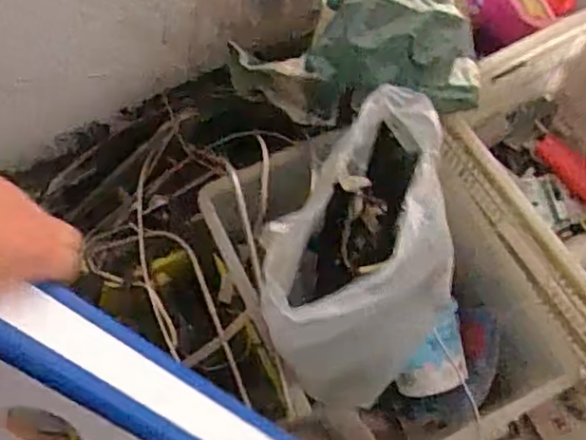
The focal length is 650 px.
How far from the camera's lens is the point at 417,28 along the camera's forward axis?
0.938 m

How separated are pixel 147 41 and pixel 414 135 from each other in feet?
1.753

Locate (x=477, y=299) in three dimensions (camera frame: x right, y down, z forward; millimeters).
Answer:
(283, 123, 1000)

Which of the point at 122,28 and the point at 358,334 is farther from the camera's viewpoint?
the point at 122,28

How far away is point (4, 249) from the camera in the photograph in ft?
1.125

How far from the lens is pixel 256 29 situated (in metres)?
1.213

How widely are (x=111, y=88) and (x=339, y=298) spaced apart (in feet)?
2.301

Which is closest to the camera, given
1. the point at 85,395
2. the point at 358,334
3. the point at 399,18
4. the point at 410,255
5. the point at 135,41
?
the point at 85,395

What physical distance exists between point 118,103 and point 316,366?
0.644m

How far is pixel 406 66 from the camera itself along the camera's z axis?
93.1 centimetres

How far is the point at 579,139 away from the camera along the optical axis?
1.154m

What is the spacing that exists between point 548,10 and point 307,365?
2.638ft

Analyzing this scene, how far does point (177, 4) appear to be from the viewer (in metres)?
0.987

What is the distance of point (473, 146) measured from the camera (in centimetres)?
92.8

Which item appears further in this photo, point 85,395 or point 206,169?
point 206,169

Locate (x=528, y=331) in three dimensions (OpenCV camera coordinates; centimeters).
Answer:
(34.9, 16.5, 96.5)

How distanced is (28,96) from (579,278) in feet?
2.932

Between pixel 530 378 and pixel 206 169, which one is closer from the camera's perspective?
pixel 530 378

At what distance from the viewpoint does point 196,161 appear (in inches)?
42.46

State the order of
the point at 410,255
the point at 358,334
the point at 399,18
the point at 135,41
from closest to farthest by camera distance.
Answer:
1. the point at 410,255
2. the point at 358,334
3. the point at 399,18
4. the point at 135,41

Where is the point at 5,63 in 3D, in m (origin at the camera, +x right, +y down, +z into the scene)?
(-0.431, -0.235, 0.974)

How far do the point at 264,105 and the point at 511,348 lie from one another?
1.749 feet

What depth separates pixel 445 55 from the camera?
0.930m
